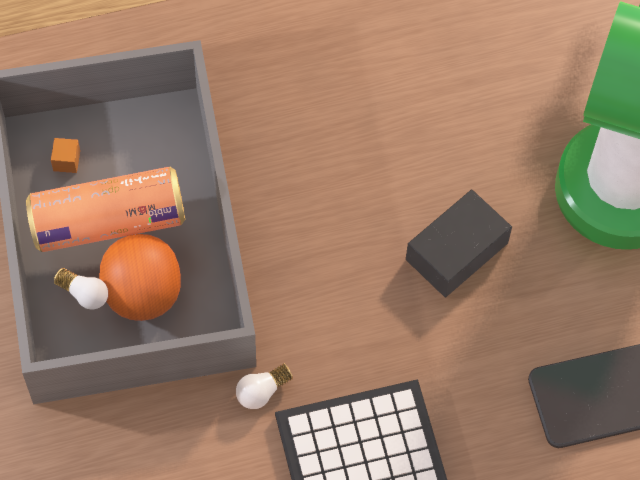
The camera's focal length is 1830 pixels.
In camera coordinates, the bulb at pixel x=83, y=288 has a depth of 1.6 m.
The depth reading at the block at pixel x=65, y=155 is 1.7 m.
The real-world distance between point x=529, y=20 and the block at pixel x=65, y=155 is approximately 0.5 m.
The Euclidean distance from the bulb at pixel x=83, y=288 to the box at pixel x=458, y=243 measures 0.3 m.
